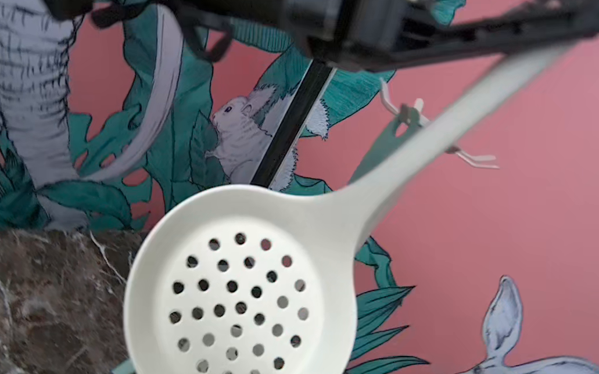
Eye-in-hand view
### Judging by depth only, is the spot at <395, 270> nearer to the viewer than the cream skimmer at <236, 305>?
no

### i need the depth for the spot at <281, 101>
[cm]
80.6 centimeters

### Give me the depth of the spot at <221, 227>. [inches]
6.7 inches

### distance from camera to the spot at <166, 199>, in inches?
29.3 inches

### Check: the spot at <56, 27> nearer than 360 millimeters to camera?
no

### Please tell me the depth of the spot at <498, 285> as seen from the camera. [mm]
597 millimeters

